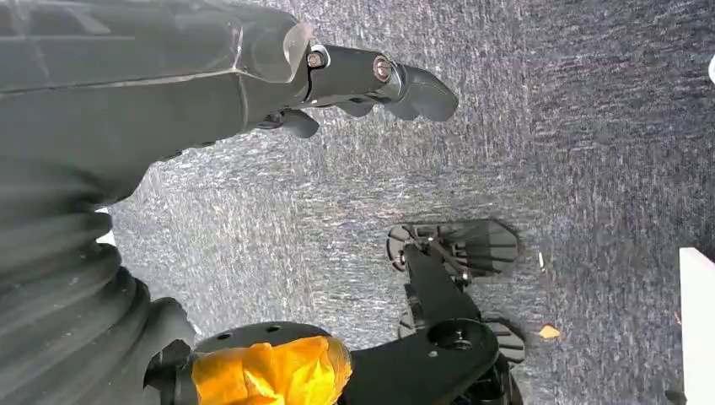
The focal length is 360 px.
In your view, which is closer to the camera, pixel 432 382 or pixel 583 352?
pixel 432 382

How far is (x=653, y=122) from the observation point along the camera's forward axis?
0.425 meters

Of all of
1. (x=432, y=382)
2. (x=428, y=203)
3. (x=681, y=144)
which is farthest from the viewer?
(x=428, y=203)

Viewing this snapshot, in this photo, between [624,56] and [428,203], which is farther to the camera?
[428,203]

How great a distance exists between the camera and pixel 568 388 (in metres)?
0.529

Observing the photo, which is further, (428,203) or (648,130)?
(428,203)

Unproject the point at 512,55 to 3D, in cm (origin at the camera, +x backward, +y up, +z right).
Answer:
(-47.7, 20.2, 19.3)

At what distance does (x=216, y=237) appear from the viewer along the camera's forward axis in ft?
2.636

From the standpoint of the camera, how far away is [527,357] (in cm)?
54.8

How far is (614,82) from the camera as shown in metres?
0.434

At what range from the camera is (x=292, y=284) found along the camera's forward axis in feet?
2.406

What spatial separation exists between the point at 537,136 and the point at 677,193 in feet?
0.563

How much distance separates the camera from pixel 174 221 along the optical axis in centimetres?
85.8

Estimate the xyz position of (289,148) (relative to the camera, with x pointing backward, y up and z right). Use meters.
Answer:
(-0.666, 0.109, -0.140)

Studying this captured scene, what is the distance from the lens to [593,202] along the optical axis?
469 mm

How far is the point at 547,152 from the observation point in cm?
48.1

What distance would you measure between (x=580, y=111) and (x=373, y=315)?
45.6 cm

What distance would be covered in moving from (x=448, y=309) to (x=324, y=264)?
40.5cm

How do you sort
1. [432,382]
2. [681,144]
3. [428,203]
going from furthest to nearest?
[428,203]
[681,144]
[432,382]

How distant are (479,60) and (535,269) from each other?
0.304 m

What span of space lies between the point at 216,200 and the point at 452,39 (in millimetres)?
564

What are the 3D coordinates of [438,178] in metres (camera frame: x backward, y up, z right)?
(-0.555, 0.046, 0.110)

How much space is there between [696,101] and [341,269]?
0.547m
